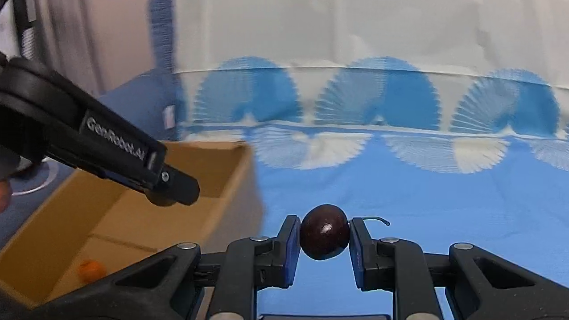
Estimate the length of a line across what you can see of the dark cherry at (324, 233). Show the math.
Physical span ≈ 2.4 cm
Edge pixels: (324, 204), (324, 259)
Apparent span = 259 - 204 = 55 px
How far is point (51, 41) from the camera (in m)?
0.68
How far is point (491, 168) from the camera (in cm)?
57.8
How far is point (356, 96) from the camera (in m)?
0.70
